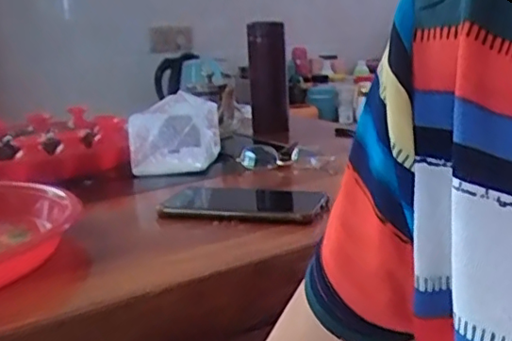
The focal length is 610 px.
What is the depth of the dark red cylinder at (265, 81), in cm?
104.1
